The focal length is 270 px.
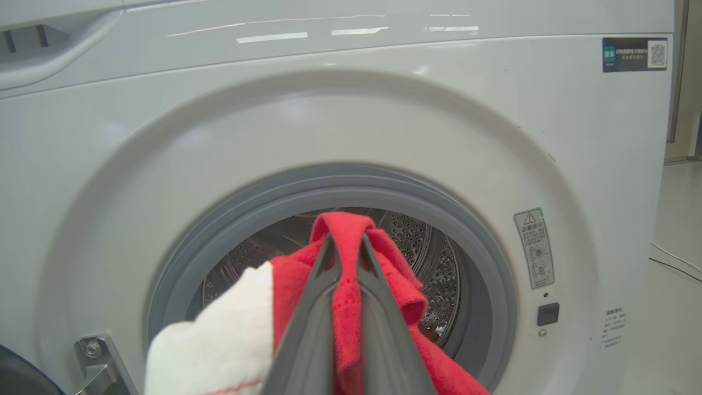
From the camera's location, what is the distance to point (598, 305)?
0.25m

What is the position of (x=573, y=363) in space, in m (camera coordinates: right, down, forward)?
(0.234, 0.161, 0.269)

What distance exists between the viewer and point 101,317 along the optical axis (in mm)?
203

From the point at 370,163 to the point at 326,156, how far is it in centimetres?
3.4

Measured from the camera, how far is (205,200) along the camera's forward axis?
0.19m

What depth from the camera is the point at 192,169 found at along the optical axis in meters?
0.19

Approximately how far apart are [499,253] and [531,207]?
0.05 metres

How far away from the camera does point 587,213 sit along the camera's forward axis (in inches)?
8.76

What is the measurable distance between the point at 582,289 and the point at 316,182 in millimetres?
271

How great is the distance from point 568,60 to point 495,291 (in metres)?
0.20

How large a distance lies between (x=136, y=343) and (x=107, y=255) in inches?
3.12

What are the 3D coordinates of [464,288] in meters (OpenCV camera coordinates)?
(0.102, 0.070, 0.240)

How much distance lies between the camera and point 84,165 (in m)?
0.17

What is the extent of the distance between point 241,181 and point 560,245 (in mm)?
277

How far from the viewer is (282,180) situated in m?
0.20

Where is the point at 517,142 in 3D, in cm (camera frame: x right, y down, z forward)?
(13.0, -5.3, 20.6)

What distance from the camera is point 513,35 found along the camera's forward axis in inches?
7.26

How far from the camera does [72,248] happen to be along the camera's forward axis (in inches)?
7.37
